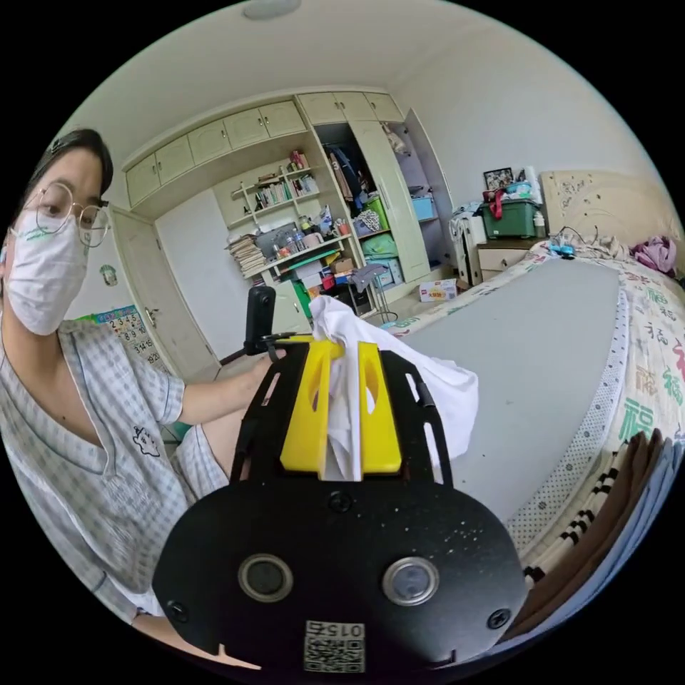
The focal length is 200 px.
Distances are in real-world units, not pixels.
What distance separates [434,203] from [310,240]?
2235mm

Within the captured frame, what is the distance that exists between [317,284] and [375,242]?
1124 mm

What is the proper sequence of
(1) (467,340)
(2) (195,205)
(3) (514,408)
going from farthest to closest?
1. (2) (195,205)
2. (1) (467,340)
3. (3) (514,408)

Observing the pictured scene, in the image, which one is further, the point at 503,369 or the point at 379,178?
the point at 379,178

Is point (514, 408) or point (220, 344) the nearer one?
point (514, 408)

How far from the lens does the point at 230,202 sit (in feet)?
8.058

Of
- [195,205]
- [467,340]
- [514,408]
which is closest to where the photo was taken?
[514,408]

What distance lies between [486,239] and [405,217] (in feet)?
4.243

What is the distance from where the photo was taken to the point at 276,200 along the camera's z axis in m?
2.569

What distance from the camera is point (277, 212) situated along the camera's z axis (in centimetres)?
275.2

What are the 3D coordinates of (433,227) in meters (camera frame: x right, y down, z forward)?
(1.613, -2.175, 3.033)

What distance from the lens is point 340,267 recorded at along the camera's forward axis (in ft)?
9.407

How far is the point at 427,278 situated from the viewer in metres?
3.220

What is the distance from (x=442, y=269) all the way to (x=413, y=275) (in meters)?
0.642

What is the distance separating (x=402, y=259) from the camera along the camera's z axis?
9.748 feet

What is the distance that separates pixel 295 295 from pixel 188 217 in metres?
2.414

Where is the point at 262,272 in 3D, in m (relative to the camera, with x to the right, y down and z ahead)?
(-1.094, -1.051, 2.502)

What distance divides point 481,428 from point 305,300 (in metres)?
2.918

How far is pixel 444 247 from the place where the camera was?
3136mm

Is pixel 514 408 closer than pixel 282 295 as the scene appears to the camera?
Yes

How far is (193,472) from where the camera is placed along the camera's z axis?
0.448 m

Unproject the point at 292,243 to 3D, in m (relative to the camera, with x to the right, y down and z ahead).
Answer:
(-0.695, -1.455, 2.510)

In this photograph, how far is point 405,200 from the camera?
258.3cm
